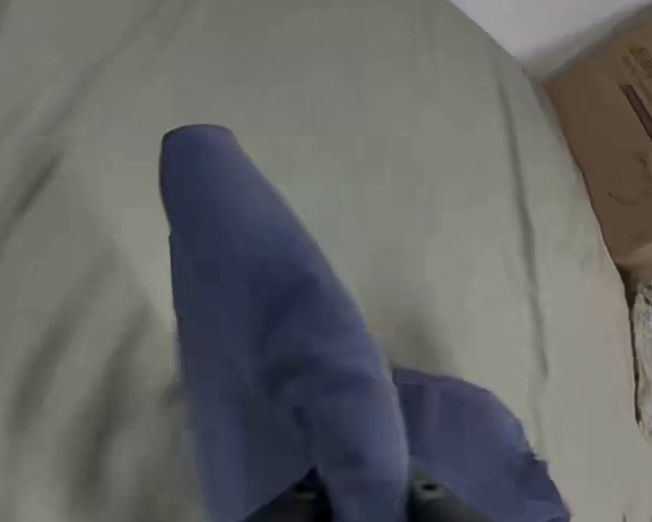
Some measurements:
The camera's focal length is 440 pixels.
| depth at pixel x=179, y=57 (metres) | 0.330 |
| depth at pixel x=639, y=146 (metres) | 0.786 |
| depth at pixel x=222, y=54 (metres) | 0.361 |
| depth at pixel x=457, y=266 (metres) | 0.421 |
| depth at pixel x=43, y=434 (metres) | 0.175 |
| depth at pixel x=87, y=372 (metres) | 0.202 |
